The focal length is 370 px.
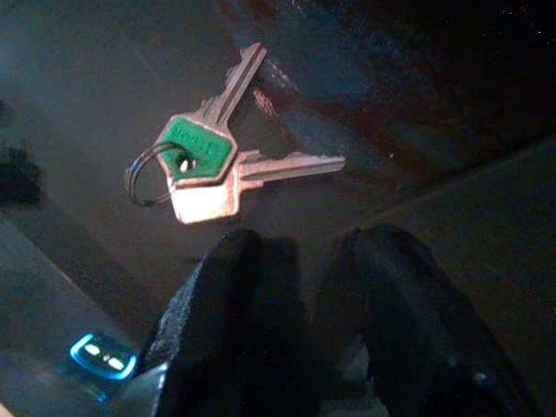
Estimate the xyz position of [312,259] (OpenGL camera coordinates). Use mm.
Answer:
(11, -16, -118)

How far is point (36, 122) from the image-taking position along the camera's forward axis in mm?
134

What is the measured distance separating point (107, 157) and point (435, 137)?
0.358ft

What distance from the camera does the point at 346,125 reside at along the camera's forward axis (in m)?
0.12

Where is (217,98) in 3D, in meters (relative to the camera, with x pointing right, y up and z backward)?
(-0.020, 0.035, -0.119)

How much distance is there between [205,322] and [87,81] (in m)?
0.11

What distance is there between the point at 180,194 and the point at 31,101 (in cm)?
7.3

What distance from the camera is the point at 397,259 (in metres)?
0.08

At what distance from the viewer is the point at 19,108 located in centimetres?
13.5

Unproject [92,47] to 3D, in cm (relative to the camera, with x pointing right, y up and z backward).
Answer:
(-6.7, 5.8, -13.3)

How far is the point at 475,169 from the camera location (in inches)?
4.28

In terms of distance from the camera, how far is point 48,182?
130 mm

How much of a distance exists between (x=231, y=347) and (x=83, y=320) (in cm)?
7.6

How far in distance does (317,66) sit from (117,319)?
105mm

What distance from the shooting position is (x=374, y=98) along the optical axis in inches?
4.69

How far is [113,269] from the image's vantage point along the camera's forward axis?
0.12 m

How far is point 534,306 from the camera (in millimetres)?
99

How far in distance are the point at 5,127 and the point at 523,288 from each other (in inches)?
6.97
